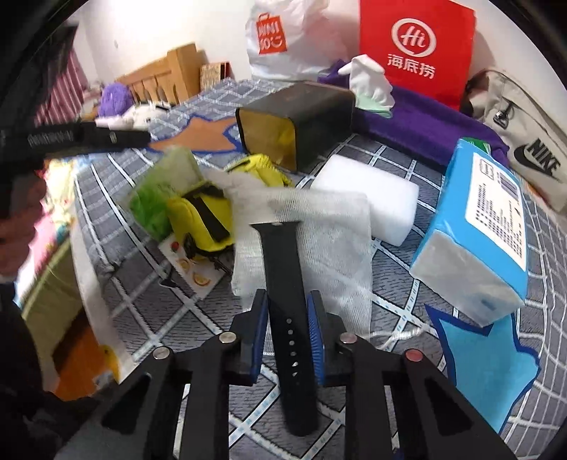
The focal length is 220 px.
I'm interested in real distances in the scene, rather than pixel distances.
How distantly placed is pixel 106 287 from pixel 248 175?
16.3 cm

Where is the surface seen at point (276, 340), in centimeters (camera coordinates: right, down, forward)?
(-0.6, 5.0, 10.2)

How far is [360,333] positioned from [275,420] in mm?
77

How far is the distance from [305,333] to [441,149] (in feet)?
0.786

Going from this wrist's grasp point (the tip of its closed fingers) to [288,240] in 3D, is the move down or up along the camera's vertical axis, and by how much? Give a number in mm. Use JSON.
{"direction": "up", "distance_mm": 37}

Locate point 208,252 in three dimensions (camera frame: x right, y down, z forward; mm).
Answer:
(-54, 8, 140)

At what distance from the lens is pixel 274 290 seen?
0.115 metres

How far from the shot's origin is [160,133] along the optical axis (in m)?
0.294

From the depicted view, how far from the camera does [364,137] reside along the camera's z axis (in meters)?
0.247

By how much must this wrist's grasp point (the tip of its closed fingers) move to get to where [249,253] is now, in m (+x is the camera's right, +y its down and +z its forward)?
(-0.025, -0.028, 0.003)

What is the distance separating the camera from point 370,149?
0.763 feet

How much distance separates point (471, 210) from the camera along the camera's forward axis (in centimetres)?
10.4

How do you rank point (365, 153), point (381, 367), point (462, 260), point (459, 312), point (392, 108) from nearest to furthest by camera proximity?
point (381, 367), point (462, 260), point (459, 312), point (365, 153), point (392, 108)

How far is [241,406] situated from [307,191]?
145mm

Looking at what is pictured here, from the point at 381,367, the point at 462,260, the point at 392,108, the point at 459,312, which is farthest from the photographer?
the point at 392,108

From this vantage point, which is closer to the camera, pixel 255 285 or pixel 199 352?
pixel 199 352

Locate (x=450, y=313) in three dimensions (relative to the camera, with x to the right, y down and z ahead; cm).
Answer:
(12.1, 5.4, 12.3)

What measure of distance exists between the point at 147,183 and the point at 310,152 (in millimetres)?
154

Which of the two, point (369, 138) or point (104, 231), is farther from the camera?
point (369, 138)

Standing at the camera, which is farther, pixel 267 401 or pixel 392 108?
pixel 392 108

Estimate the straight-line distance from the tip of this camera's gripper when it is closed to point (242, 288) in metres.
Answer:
0.030

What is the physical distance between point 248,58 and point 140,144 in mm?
469

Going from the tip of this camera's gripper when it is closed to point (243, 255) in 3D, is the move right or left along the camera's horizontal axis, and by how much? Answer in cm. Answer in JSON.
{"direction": "left", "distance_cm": 2.9}

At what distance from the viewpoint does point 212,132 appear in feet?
0.907

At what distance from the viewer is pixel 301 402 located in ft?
0.284

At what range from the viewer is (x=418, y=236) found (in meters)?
0.162

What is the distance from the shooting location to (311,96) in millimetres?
191
